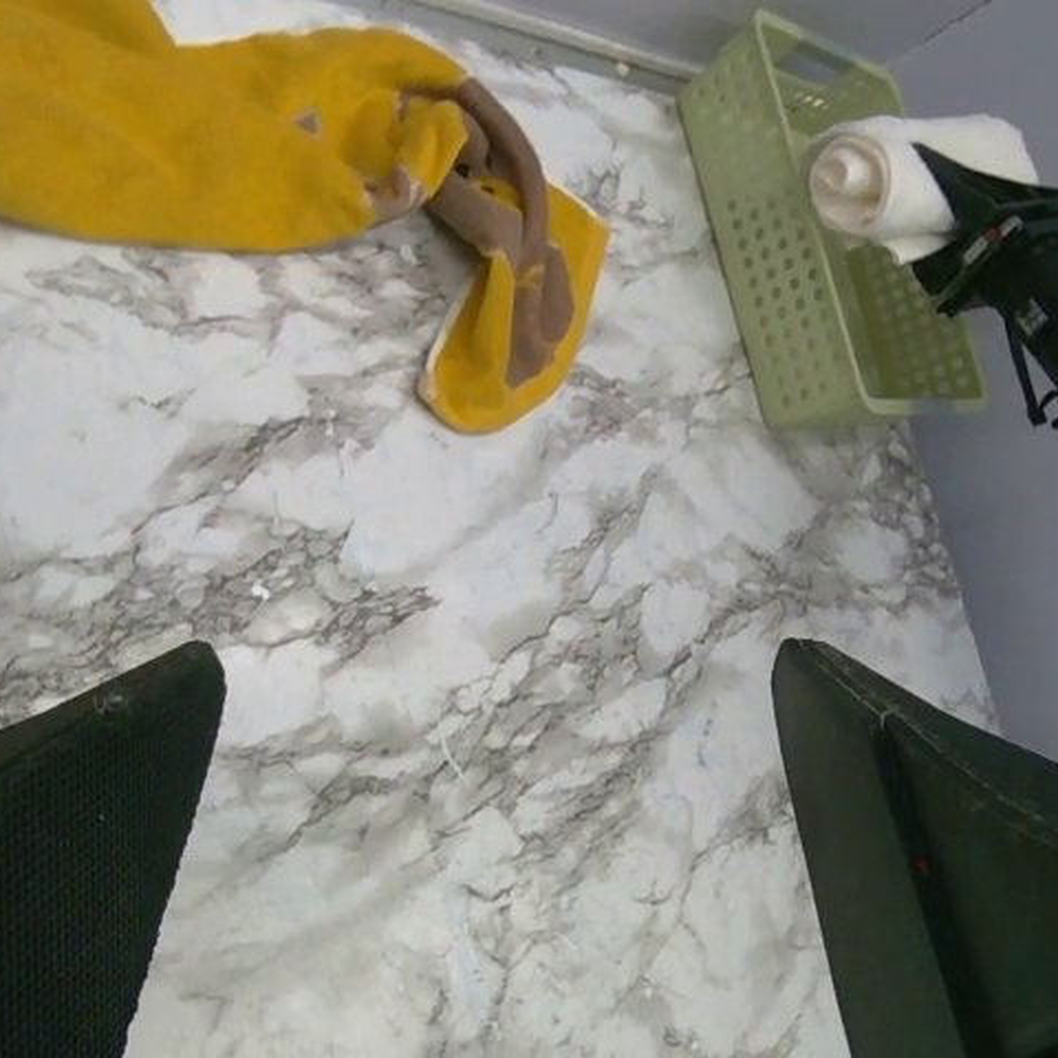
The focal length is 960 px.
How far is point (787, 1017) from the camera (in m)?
0.562
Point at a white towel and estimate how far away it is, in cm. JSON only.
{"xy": [880, 203], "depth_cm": 59.2}
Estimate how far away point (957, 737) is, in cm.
10.1
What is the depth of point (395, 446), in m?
0.470
